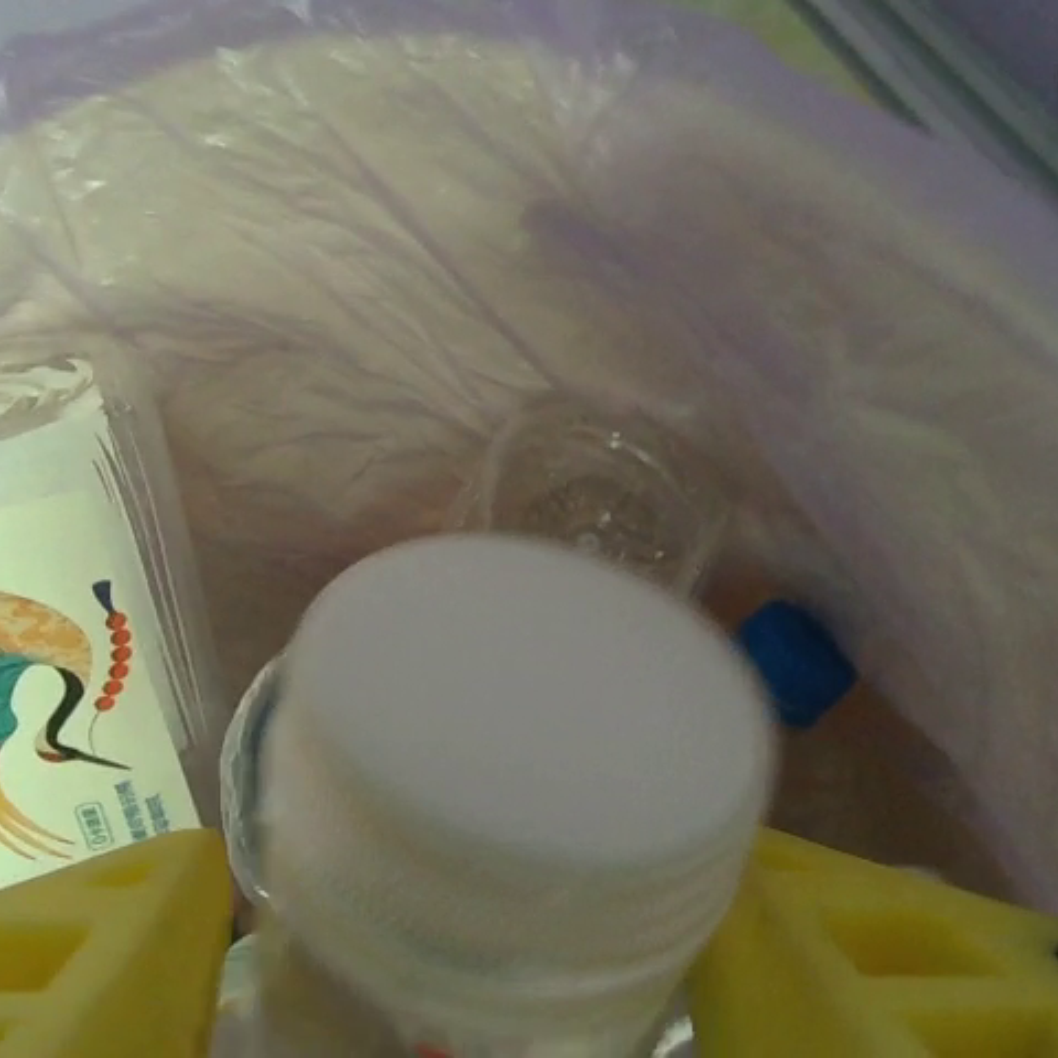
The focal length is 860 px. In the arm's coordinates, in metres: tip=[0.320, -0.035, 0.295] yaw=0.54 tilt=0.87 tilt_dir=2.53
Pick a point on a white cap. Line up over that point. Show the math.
White cap: at (519, 750)
Going straight down, the gripper lands at: (449, 866)
Gap right in the image ≈ 0.015 m
Gap up in the image ≈ 0.010 m
Image right, in the arm's axes = (cos(yaw), sin(yaw)) = (cos(0.54), sin(0.54)) = (0.858, 0.514)
Image up, in the arm's axes = (-sin(yaw), cos(yaw)) = (-0.514, 0.858)
Move = gap right × image right + gap up × image up = 0.015 × (0.858, 0.514) + 0.010 × (-0.514, 0.858) = (0.008, 0.016) m
Goal = tip + move = (0.320, -0.035) + (0.008, 0.016) = (0.328, -0.019) m
Length of the move = √(0.008² + 0.016²) = 0.018 m
Lined up already (within 0.02 m)? 0.018 < 0.02, so yes
